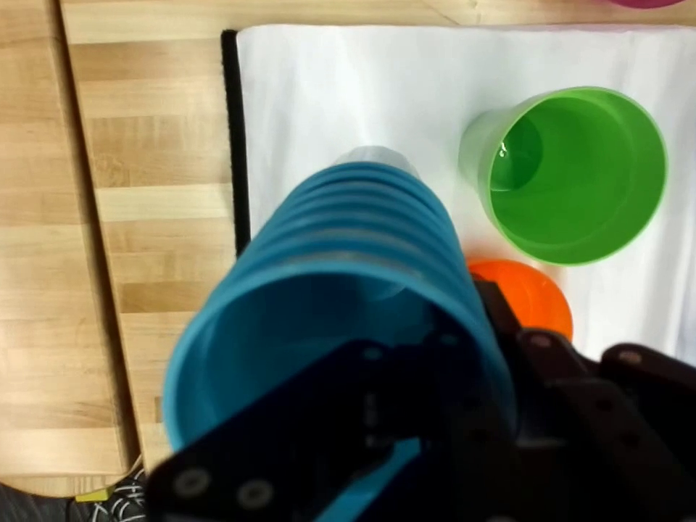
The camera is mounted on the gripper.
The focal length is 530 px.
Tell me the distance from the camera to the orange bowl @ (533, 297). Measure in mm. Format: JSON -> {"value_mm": 405}
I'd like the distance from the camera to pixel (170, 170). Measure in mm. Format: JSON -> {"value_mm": 420}
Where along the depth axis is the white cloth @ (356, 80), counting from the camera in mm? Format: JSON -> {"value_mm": 392}
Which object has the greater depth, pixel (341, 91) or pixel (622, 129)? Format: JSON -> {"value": "pixel (341, 91)"}
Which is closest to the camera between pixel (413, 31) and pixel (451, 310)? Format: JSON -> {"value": "pixel (451, 310)"}
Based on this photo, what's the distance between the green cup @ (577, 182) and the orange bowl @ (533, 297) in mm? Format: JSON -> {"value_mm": 104}
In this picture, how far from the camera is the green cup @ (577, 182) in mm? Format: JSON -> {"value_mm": 337}
